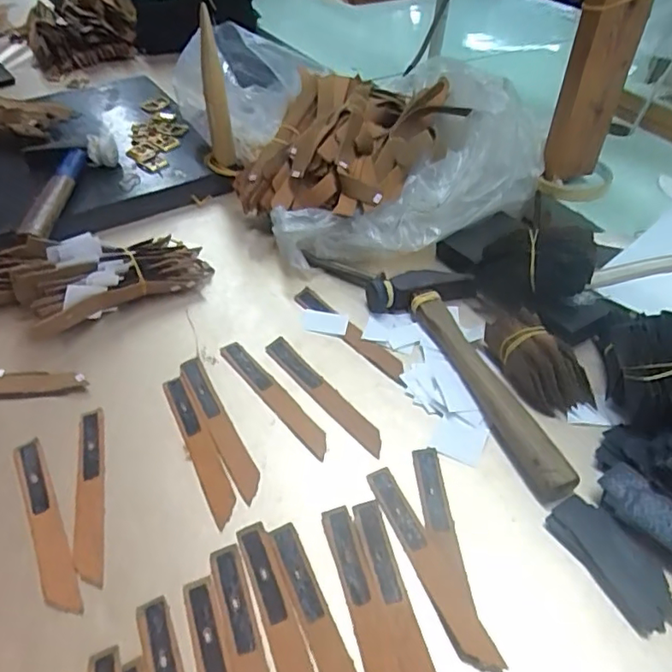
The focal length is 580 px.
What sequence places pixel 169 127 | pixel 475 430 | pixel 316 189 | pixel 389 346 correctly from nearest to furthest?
pixel 475 430 → pixel 389 346 → pixel 316 189 → pixel 169 127

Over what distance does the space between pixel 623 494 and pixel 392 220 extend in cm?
28.2

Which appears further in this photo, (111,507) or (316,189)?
(316,189)

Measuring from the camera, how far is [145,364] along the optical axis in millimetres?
436

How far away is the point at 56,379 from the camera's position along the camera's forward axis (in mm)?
424

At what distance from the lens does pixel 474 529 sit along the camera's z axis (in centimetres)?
33.8

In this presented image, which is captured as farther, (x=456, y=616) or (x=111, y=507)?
(x=111, y=507)

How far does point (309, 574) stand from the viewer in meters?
0.321

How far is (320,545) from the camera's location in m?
0.333

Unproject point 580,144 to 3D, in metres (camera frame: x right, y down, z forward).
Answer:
(0.221, -0.173, 0.521)

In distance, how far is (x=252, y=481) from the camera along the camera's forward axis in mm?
365

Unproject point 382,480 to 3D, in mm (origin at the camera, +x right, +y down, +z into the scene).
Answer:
(29, 91, 362)

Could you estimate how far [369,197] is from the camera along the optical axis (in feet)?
1.641

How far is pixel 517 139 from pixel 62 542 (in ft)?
1.587

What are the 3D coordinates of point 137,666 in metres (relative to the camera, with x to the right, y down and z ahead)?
(-0.099, 0.165, 0.287)

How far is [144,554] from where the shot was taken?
33.1 cm

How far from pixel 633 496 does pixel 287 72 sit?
1.786ft

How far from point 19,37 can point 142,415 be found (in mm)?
837

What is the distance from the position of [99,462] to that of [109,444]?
0.049 feet

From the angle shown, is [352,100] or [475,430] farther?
[352,100]

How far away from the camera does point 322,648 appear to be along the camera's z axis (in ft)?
0.963

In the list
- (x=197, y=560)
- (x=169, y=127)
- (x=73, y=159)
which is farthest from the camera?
(x=169, y=127)

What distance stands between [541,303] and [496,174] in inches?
5.35
